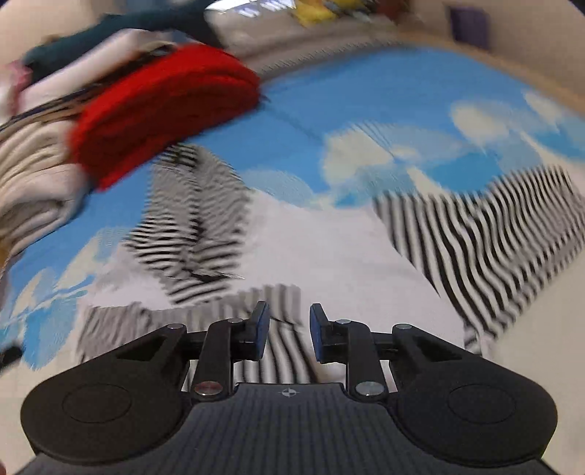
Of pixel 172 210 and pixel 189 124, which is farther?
pixel 189 124

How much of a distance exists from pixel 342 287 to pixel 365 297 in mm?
29

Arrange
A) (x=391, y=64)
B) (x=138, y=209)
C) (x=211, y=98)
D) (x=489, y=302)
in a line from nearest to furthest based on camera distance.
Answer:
(x=489, y=302) < (x=138, y=209) < (x=211, y=98) < (x=391, y=64)

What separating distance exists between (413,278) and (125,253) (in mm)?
423

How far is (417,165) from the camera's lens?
0.391 m

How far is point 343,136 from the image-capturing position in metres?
0.500

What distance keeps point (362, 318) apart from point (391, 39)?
141.6 centimetres

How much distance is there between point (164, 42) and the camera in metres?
0.586

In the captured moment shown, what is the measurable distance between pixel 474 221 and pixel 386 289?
0.506 feet

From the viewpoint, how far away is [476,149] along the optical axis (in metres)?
0.381

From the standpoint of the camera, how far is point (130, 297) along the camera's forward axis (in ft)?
1.199

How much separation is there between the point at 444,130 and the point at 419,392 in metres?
0.534

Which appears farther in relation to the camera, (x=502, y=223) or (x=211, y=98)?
(x=211, y=98)

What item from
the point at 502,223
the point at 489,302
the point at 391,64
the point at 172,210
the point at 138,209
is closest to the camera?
the point at 489,302

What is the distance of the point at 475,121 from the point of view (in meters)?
0.434

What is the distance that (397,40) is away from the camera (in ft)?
3.345

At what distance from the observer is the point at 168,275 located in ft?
1.217

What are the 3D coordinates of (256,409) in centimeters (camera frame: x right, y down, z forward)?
(-0.7, 3.5, 5.0)

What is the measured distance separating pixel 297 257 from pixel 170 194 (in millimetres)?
311

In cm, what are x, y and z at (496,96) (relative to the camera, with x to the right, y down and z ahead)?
(54.2, -39.3, 49.1)

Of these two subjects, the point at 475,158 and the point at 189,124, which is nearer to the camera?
the point at 475,158

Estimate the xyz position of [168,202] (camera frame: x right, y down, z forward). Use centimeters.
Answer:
(-23.2, -8.0, 47.8)

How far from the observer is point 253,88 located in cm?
67.8
